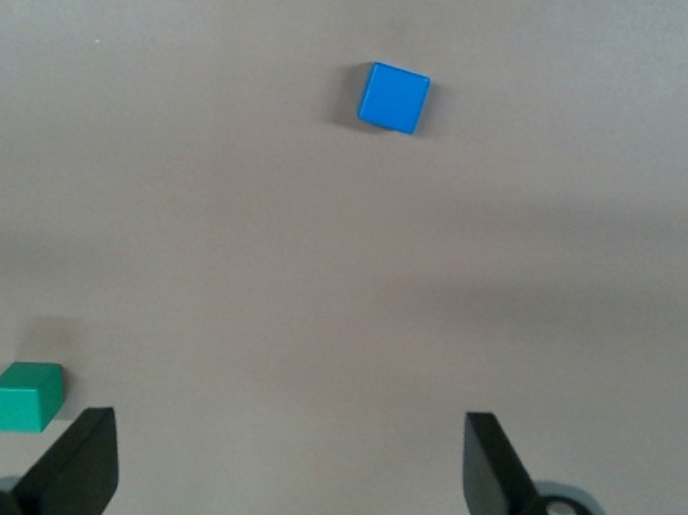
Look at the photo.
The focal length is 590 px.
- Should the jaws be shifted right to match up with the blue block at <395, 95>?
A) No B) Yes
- B
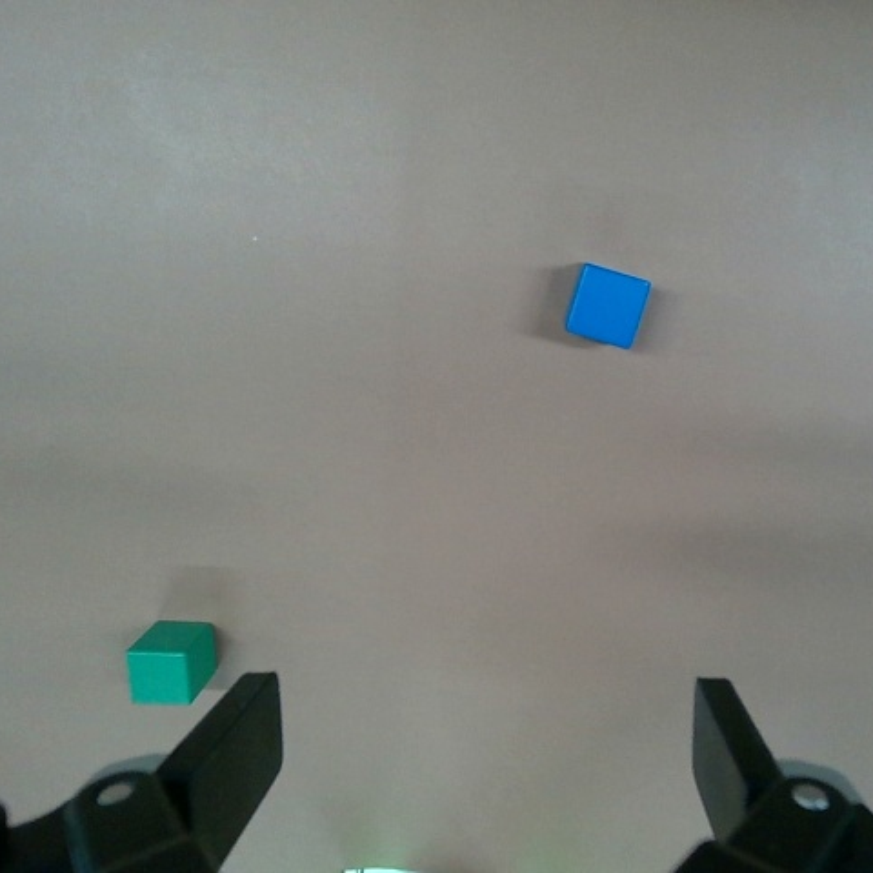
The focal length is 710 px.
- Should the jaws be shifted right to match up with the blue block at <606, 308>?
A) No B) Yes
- B
